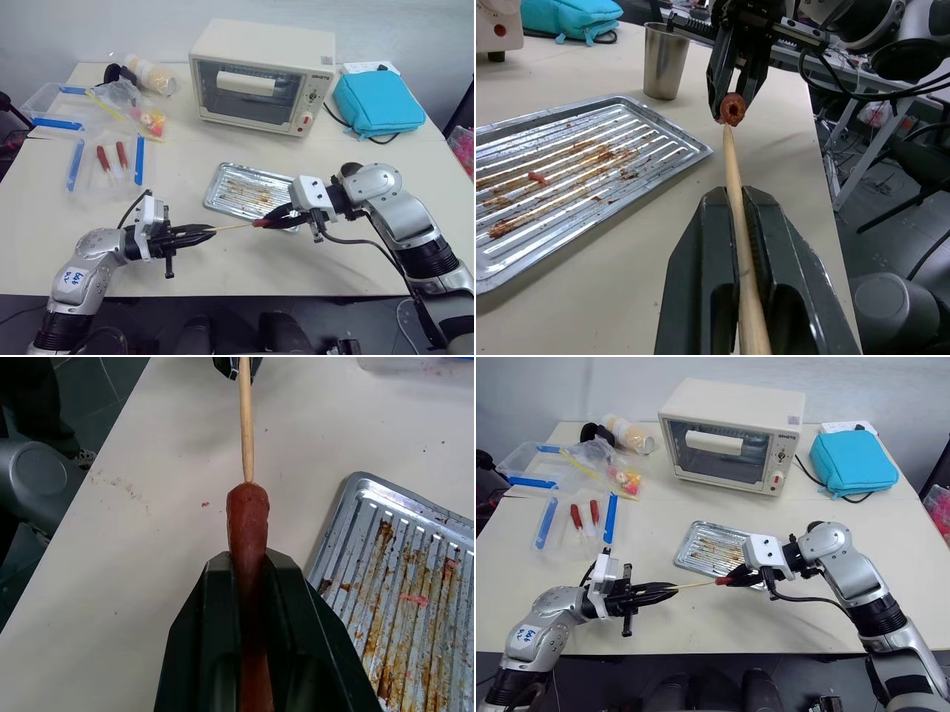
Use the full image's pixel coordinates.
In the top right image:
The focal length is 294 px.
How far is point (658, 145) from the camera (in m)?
0.295
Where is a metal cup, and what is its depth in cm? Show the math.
Position in the image: (662, 60)
Opposite edges: (665, 100), (666, 32)
Span in pixels = √((666 - 665)² + (100 - 32)²) = 68 px
True span ≈ 9.1 cm
Depth = focal length × true span / span in pixels = 294 × 9.1 / 68 = 39.3 cm
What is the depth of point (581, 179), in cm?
22.6
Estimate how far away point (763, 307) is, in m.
0.064
